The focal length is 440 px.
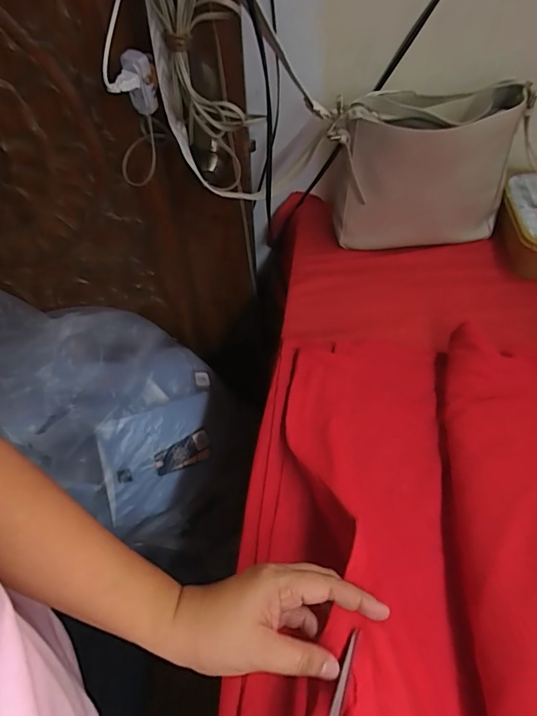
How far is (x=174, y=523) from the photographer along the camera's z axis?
933mm

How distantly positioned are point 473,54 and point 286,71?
27.8 centimetres

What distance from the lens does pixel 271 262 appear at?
924mm

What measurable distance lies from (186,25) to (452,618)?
698mm

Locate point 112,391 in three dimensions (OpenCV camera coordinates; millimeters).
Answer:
(-297, 64, 836)

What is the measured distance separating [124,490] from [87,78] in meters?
0.667

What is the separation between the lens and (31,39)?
0.579 m

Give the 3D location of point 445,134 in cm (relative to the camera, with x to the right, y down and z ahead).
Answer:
(22.8, -28.8, 56.8)

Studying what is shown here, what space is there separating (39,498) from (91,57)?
1.844 feet

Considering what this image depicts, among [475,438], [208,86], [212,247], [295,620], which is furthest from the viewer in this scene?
[212,247]

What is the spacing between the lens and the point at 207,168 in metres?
0.658

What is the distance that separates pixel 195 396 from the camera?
0.928m

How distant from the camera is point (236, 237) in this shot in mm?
842

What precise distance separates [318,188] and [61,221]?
0.481 m

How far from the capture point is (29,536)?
318mm

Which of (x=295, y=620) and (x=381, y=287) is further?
(x=381, y=287)

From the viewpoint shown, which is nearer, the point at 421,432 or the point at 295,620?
the point at 295,620

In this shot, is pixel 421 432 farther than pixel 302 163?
No

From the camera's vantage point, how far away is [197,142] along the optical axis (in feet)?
2.037

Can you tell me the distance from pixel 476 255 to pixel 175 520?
77.1cm

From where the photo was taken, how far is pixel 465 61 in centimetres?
65.8

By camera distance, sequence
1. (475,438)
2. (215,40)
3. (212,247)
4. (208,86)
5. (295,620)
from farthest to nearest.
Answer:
1. (212,247)
2. (208,86)
3. (215,40)
4. (475,438)
5. (295,620)

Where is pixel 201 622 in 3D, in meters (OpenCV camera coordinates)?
(-0.049, 0.194, 0.323)
